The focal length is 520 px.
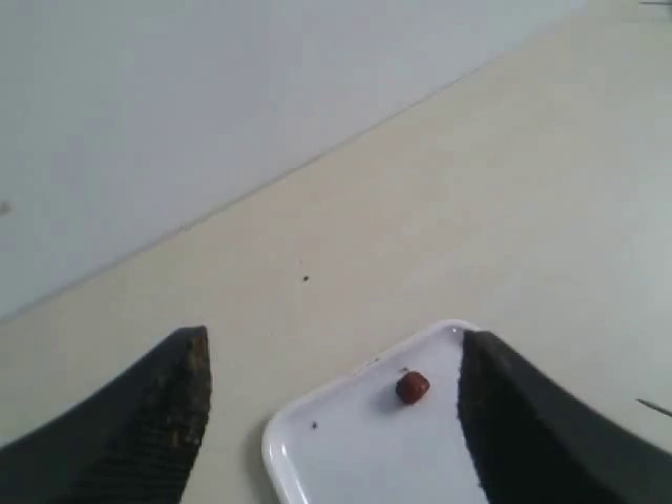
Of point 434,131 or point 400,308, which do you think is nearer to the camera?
point 400,308

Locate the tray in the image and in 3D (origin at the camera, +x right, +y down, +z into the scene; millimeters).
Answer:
(357, 462), at (17, 166, 370)

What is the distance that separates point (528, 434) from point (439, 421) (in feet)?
1.053

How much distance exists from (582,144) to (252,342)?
364 millimetres

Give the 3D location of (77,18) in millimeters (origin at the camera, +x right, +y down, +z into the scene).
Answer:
(-141, -115, 287)

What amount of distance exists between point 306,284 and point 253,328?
57 millimetres

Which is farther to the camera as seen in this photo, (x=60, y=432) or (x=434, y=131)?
(x=434, y=131)

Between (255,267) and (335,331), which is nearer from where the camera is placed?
(335,331)

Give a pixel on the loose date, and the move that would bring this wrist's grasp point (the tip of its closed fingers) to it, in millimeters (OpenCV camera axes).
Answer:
(412, 387), offset (55, 84, 259)

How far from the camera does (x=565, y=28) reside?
1.930 ft

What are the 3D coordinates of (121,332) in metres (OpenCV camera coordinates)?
(-0.176, 0.085, 0.430)

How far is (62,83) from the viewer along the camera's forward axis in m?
0.312

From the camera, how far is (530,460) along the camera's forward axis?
83 millimetres

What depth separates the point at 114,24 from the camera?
0.991ft

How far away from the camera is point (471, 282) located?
1.440 ft

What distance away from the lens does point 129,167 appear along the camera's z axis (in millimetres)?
399

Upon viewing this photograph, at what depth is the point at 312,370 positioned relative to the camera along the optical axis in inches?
15.99

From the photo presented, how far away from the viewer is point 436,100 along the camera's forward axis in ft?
1.793

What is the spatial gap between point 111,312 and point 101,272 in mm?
42
